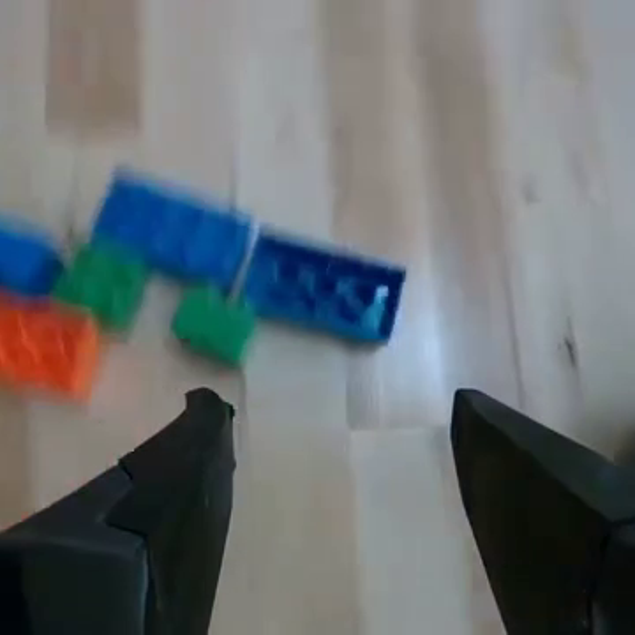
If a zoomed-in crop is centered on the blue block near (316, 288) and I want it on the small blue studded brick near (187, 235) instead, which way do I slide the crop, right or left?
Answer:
Left.
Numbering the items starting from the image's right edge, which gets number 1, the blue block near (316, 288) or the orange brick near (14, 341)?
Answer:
The blue block.
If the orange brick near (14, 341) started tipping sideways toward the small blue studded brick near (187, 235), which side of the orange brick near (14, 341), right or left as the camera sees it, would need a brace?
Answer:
Right.
